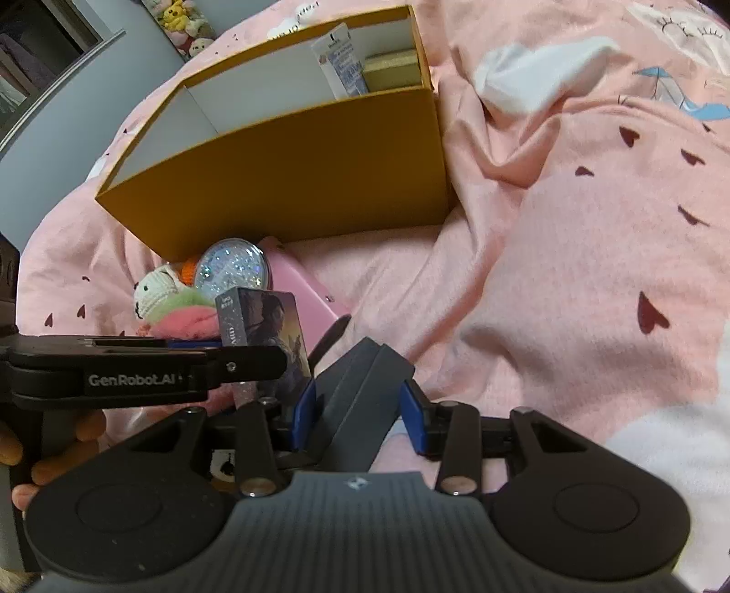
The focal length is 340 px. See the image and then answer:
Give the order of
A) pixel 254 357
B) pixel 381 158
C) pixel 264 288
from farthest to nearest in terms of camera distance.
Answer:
pixel 264 288 → pixel 381 158 → pixel 254 357

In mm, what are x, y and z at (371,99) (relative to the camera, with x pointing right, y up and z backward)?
(6, 112, -161)

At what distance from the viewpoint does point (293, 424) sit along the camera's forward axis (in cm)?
9.6

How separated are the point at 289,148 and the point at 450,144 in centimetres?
11.3

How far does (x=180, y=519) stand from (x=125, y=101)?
2081 millimetres

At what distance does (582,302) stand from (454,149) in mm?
166

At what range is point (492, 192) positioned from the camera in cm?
19.4

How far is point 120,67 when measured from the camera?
46.24 inches

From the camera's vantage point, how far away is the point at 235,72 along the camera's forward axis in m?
0.32

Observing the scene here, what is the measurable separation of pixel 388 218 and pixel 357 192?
3.3 centimetres

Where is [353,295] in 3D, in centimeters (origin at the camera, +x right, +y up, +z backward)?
(-0.4, 0.8, -23.6)

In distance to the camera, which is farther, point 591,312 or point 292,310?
point 292,310

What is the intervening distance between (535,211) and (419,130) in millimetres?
82

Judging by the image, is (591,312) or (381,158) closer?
(591,312)

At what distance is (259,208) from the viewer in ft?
0.82

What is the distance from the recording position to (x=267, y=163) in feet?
0.68

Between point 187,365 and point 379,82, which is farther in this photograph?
point 379,82

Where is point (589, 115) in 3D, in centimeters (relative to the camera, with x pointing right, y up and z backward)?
(13.1, 10.9, -13.9)

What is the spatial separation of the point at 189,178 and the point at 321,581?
25.7cm

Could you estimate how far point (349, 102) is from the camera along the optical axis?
164 millimetres

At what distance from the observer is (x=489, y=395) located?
0.401 feet

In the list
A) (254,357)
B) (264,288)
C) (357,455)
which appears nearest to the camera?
(357,455)

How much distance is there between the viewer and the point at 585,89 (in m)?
0.17
